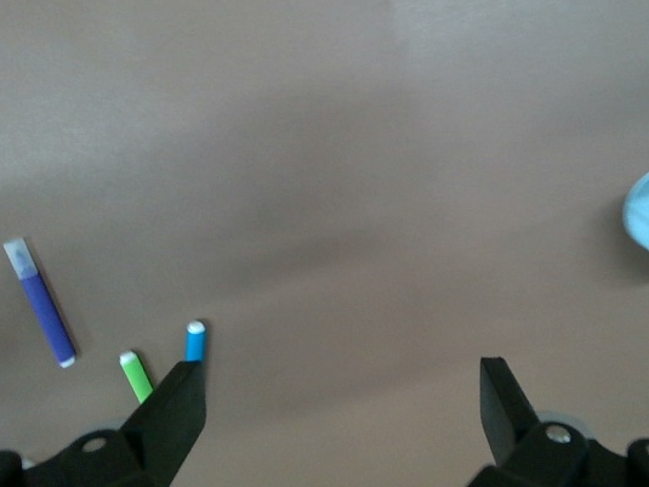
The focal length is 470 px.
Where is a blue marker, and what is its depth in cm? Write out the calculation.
Position in the image: (22, 261)
Endpoints: (12, 240), (71, 364)
Span in pixels = √((71 − 12)² + (364 − 240)²) = 137 px
Real span ≈ 13.3 cm
Depth = focal length × real span ÷ span in pixels = 470 × 13.3 ÷ 137 = 45.6 cm
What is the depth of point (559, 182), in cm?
40.3
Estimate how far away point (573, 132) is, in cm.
39.0
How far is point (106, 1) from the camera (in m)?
0.370
